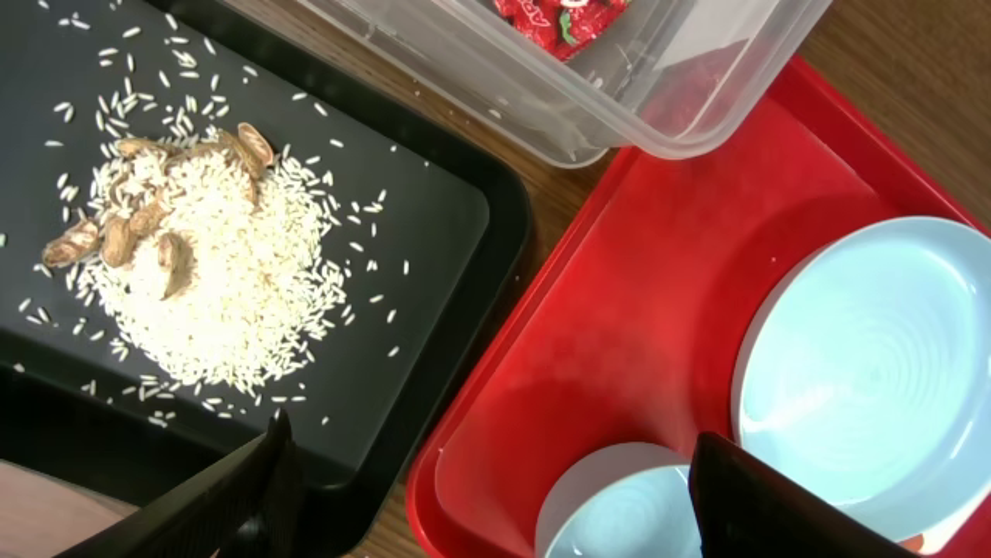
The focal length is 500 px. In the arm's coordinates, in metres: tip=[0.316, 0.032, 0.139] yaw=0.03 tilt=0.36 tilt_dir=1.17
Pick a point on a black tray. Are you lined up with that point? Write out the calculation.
Black tray: pixel (84, 440)
Spot straight below the gripper: (446, 314)
Gap right in the image: about -0.151 m
Gap up in the image: about -0.050 m
Image right, in the arm's axes = (cos(yaw), sin(yaw)) = (cos(0.03), sin(0.03)) = (1.000, 0.030)
Image up, in the arm's axes = (-sin(yaw), cos(yaw)) = (-0.030, 1.000)
Move = gap right * image right + gap up * image up = -0.151 * (1.000, 0.030) + (-0.050) * (-0.030, 1.000) = (-0.149, -0.055) m
New position = tip + move = (0.316, 0.032) + (-0.149, -0.055) = (0.167, -0.023) m
Length of the move = sqrt((-0.149)^2 + (-0.055)^2) = 0.159 m
Lined up (within 0.02 m)? 0.159 >= 0.02, so no
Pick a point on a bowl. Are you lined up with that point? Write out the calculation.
Bowl: pixel (617, 512)
Spot straight below the gripper: (446, 314)
Gap right in the image: about 0.093 m
Gap up in the image: about -0.113 m
Image right, in the arm's axes = (cos(yaw), sin(yaw)) = (cos(0.03), sin(0.03)) = (1.000, 0.030)
Image up, in the arm's axes = (-sin(yaw), cos(yaw)) = (-0.030, 1.000)
Move = gap right * image right + gap up * image up = 0.093 * (1.000, 0.030) + (-0.113) * (-0.030, 1.000) = (0.096, -0.110) m
New position = tip + move = (0.316, 0.032) + (0.096, -0.110) = (0.412, -0.078) m
Length of the move = sqrt(0.096^2 + (-0.110)^2) = 0.146 m
Lined up (within 0.02 m)? 0.146 >= 0.02, so no
